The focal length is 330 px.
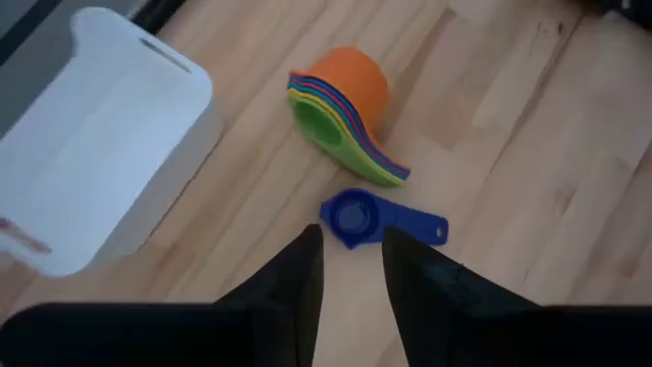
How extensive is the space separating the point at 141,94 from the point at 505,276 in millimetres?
425

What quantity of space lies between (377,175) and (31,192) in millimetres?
336

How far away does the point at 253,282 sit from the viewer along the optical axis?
66 mm

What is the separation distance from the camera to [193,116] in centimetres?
26.5

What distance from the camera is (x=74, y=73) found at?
30.0 cm

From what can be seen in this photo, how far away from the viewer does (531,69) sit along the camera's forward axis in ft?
1.247

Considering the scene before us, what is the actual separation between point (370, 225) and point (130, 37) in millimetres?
275

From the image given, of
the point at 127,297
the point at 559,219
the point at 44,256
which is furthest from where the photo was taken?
the point at 559,219

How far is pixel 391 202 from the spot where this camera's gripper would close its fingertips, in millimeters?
223

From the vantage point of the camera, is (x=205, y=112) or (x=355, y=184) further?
(x=355, y=184)

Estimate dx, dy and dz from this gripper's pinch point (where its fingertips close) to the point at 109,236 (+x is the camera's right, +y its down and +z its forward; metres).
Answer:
(-0.176, 0.018, 0.138)

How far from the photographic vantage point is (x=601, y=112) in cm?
37.7

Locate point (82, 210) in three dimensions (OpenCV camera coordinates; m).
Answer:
(-0.242, 0.024, 0.321)

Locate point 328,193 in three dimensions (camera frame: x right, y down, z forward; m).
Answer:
(0.000, 0.007, 0.343)

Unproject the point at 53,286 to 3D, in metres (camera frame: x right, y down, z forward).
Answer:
(-0.264, 0.097, 0.313)

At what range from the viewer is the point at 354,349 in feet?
1.048

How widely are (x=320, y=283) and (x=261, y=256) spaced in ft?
0.818

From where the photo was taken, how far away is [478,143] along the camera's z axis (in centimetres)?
36.2

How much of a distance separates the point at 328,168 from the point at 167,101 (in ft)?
0.598

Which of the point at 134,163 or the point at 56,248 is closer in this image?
the point at 56,248

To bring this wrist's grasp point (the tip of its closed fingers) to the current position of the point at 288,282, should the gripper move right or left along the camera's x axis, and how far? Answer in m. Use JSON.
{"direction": "left", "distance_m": 0.018}

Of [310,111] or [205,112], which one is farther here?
[310,111]

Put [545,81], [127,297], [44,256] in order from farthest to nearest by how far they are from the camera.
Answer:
[545,81] → [127,297] → [44,256]

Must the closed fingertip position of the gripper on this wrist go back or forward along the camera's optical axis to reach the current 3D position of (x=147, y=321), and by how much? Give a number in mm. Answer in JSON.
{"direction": "back", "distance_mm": 75}

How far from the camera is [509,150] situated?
1.188ft

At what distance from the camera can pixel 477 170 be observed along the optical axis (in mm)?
356

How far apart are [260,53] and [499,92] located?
27.4 centimetres
